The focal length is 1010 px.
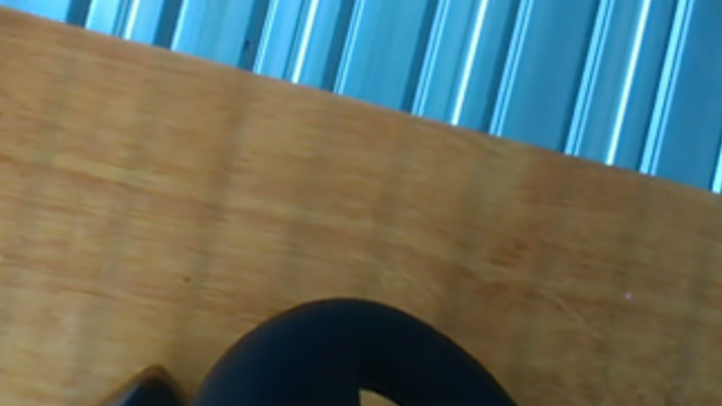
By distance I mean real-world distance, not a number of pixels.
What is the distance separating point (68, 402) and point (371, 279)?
5.79 inches

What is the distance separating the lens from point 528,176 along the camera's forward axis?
491 mm

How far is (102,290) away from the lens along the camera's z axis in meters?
0.433

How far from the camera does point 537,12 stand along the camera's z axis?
19.62 inches

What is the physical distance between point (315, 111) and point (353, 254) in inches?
2.67

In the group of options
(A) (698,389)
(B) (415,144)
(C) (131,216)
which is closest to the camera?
(C) (131,216)

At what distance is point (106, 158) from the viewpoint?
0.435 metres

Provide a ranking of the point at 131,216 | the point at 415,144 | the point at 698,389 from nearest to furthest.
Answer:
the point at 131,216
the point at 415,144
the point at 698,389

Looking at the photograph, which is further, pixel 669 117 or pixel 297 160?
pixel 669 117

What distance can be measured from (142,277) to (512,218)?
17.5 cm

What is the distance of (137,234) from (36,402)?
3.35 inches

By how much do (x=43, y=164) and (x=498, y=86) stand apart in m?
0.215

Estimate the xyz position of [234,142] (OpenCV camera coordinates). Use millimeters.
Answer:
(-57, -27, 451)

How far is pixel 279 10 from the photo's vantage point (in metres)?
0.462

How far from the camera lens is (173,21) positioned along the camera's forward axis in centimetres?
44.9

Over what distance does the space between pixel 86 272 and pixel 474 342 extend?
0.598 feet

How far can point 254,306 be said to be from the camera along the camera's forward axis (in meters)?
0.452

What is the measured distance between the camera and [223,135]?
0.450m

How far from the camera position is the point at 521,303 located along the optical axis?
48.8 cm

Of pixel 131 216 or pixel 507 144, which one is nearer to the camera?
pixel 131 216

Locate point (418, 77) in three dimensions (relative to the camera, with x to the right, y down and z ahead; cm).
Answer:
(2.6, -5.8, 48.0)

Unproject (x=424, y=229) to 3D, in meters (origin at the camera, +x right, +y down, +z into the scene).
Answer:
(0.029, 0.013, 0.476)

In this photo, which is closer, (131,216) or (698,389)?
(131,216)
